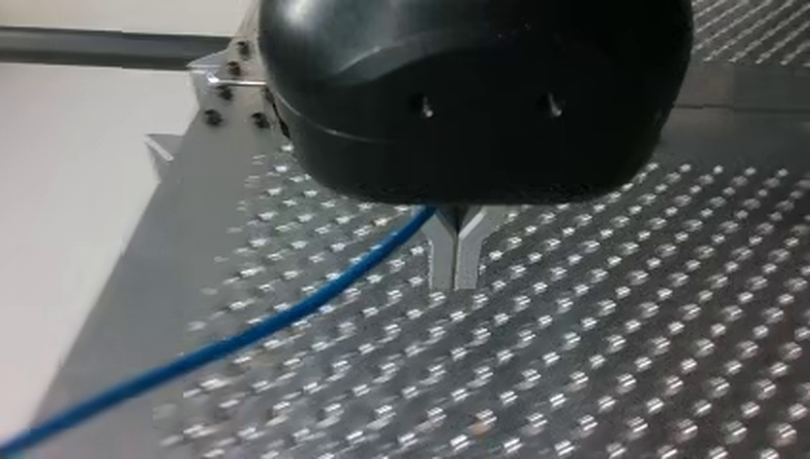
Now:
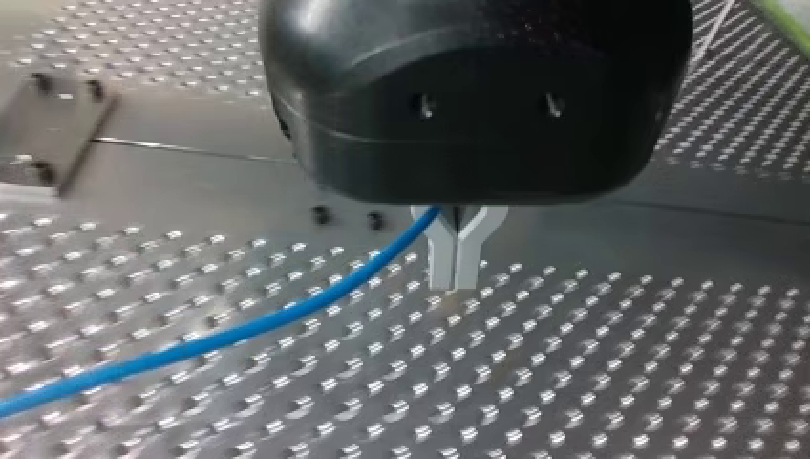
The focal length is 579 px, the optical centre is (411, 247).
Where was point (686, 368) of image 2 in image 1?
out of view
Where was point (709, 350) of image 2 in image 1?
out of view
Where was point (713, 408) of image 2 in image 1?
out of view
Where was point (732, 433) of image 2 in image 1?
out of view
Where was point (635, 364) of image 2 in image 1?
out of view
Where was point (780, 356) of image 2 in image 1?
out of view
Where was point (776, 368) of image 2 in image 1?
out of view
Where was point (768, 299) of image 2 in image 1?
out of view
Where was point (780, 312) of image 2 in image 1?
out of view
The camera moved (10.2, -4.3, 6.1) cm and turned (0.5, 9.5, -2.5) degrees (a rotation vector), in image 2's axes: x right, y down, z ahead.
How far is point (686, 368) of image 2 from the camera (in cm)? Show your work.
Match in image 1: out of view, so can't triangulate
Depth by eye: about 29.6 cm
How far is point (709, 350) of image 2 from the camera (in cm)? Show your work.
Match in image 1: out of view, so can't triangulate
Depth by eye: about 30.6 cm
